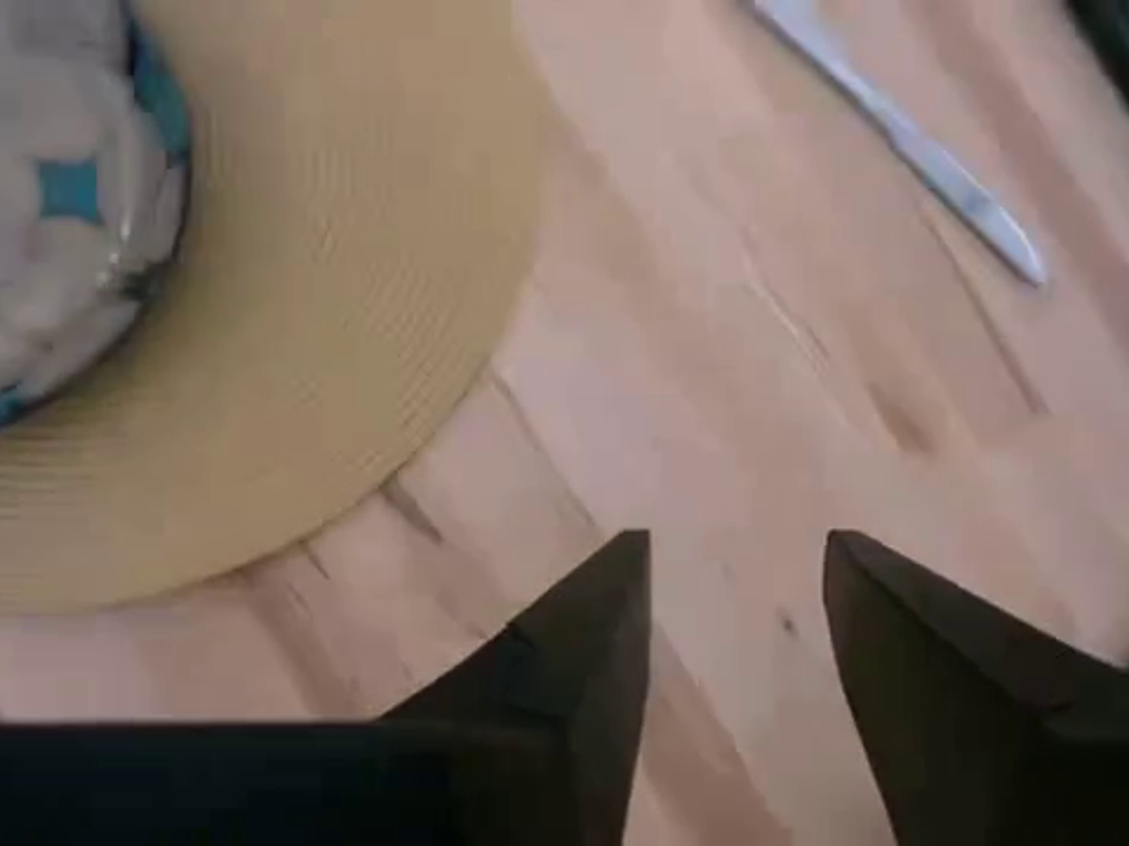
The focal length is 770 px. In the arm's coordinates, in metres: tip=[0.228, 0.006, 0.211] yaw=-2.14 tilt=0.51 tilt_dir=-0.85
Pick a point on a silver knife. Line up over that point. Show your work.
Silver knife: pixel (913, 142)
Where the gripper would land: (610, 537)
Gap right in the picture ≈ 0.151 m
Gap up in the picture ≈ 0.196 m
Picture right, in the arm's axes = (cos(yaw), sin(yaw)) = (cos(-2.14), sin(-2.14)) = (-0.539, -0.842)
Picture up, in the arm's axes = (-sin(yaw), cos(yaw)) = (0.842, -0.539)
Move = gap right * picture right + gap up * picture up = 0.151 * (-0.539, -0.842) + 0.196 * (0.842, -0.539) = (0.084, -0.233) m
Target = tip + move = (0.228, 0.006) + (0.084, -0.233) = (0.312, -0.227) m
Distance to move = sqrt(0.084^2 + (-0.233)^2) = 0.248 m
Lined up before the move (within 0.02 m)? 0.248 >= 0.02, so no
